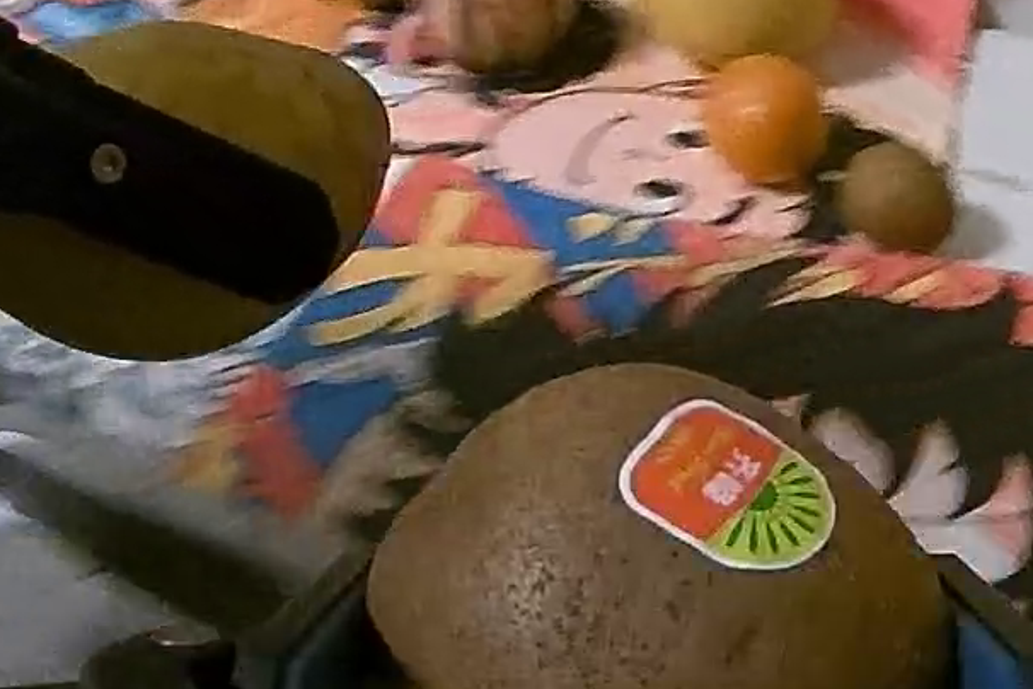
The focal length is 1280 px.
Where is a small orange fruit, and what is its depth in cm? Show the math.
Location: (766, 110)
Opposite edges: (765, 55), (765, 183)
Size in the image = 183 - 55 = 128 px
True size ≈ 3.4 cm
Distance = focal length · true size / size in the image = 1280 · 3.4 / 128 = 34.0 cm
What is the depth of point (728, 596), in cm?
10.8
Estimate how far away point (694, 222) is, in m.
0.329
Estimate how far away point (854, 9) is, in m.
0.420
